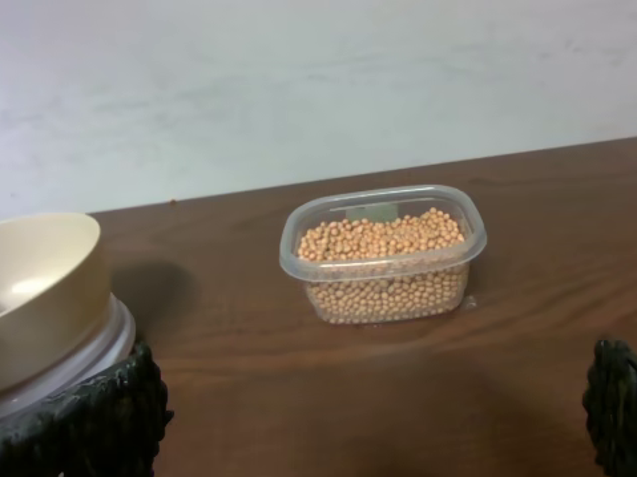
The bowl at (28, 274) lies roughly 40.7 centimetres from the fingertips.
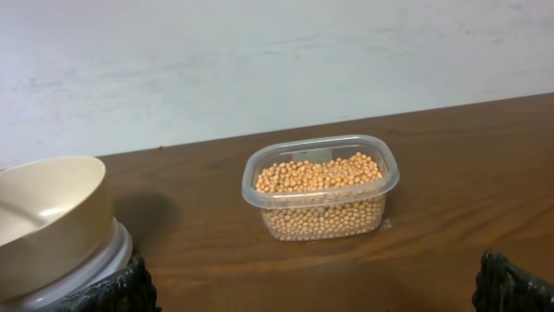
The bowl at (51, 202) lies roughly 40.7 centimetres from the fingertips.
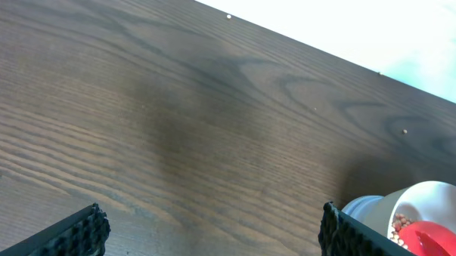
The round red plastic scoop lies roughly 30.7 centimetres from the fingertips.
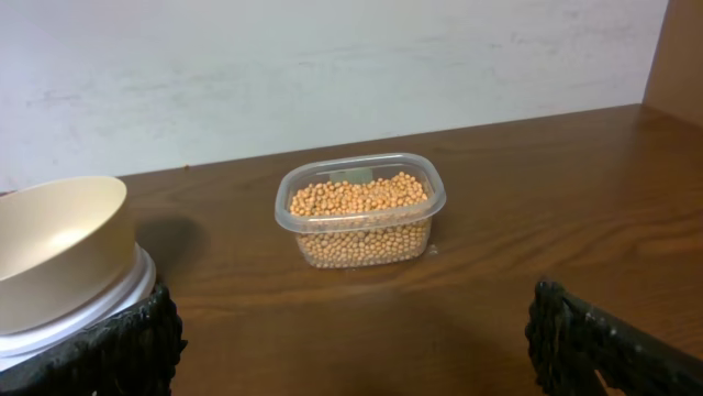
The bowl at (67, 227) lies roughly 40.6 centimetres from the fingertips.
